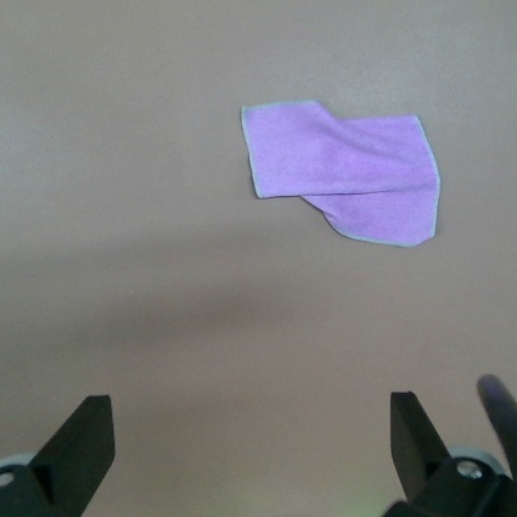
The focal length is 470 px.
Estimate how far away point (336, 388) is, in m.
0.654
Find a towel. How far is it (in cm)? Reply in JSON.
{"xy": [366, 170], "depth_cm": 60.9}
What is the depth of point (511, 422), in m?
0.142
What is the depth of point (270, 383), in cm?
65.4
